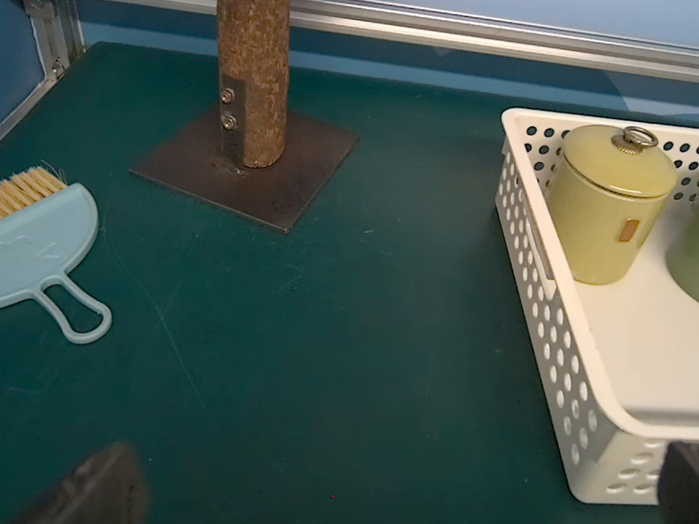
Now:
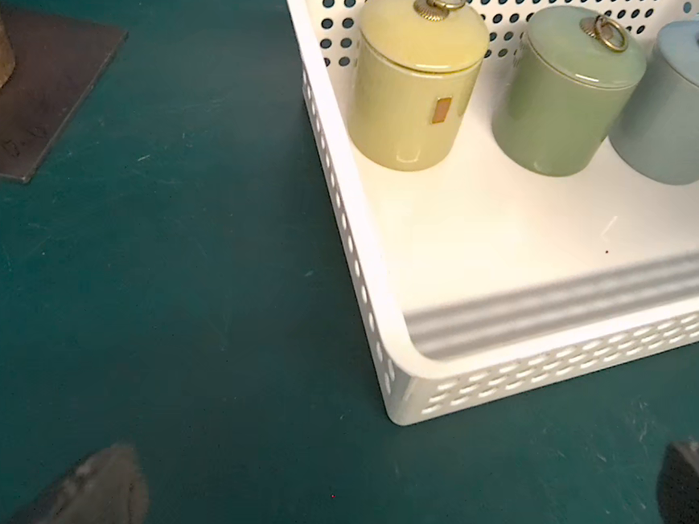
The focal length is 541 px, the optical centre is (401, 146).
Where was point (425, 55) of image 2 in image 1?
[619, 180]
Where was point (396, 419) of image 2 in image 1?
[579, 494]
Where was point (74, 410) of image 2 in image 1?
[314, 411]
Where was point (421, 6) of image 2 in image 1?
[617, 141]
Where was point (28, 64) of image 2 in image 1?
[290, 149]
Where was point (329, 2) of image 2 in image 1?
[532, 130]
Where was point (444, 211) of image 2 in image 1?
[620, 325]
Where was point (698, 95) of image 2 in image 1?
out of view
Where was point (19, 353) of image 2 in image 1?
[277, 357]
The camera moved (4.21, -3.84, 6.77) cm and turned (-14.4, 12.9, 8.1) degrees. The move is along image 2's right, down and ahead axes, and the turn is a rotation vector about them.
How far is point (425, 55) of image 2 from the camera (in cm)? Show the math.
In image 1: (619, 180)
Lens distortion: small
Without the rotation = (619, 180) rotated by (14.4, -12.9, -8.1) degrees = (483, 23)
Shift in x = 483 − 425 = 58 px
Pixels from centre = 483 − 401 = 82 px
Depth = (focal length × move right − pixels from centre × move ahead) / shift = (541 × 4.21 − 82 × 6.77) / 58 = (2277.61 − 555.14) / 58 = 1722.47 / 58 = 29.7 cm
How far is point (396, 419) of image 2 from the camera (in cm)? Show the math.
In image 1: (579, 494)
Lens distortion: small, but non-square pixels can throw off triangulation
Depth by eye ≈ 24.9 cm
